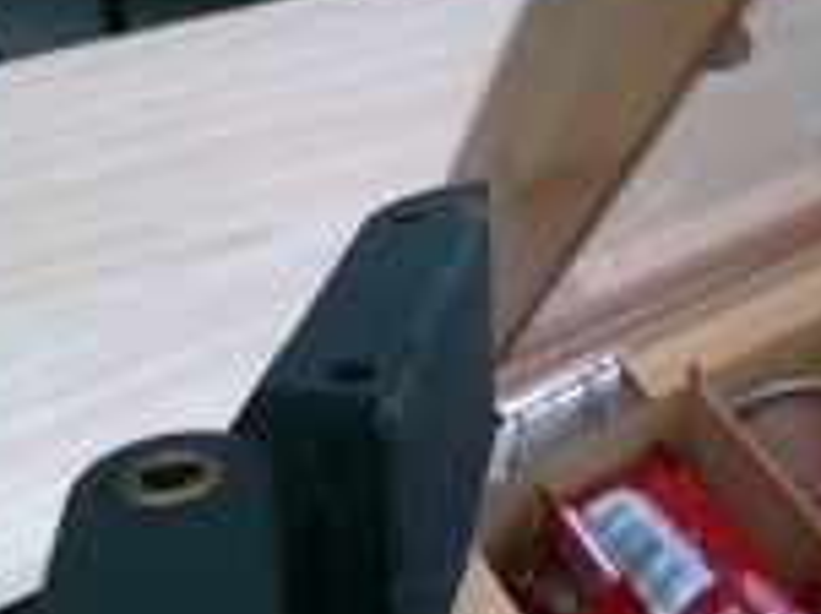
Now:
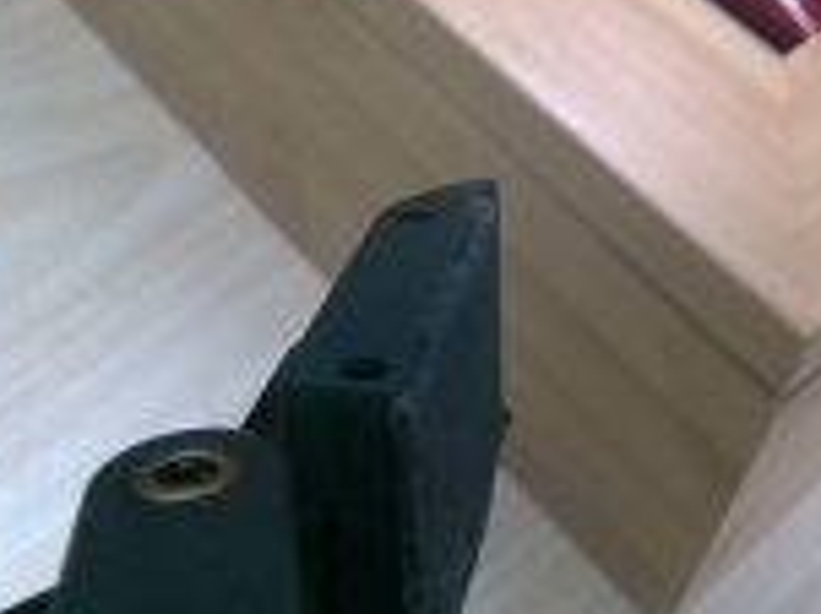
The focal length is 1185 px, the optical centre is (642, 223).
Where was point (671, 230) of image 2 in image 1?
out of view
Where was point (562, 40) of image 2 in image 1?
out of view
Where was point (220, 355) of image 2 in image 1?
out of view
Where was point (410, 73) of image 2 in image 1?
out of view
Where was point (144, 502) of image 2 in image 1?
on the gripper
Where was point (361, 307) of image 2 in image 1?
on the gripper
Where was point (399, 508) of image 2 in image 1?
on the gripper
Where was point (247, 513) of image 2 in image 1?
on the gripper
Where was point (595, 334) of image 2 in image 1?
out of view
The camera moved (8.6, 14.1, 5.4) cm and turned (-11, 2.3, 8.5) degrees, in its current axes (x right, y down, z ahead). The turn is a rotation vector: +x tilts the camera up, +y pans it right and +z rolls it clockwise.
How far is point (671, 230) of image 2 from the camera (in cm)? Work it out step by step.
Same point in image 1: out of view, so can't triangulate
Estimated depth ≈ 11.1 cm
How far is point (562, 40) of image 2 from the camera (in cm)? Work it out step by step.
Same point in image 1: out of view, so can't triangulate
Estimated depth ≈ 12.1 cm
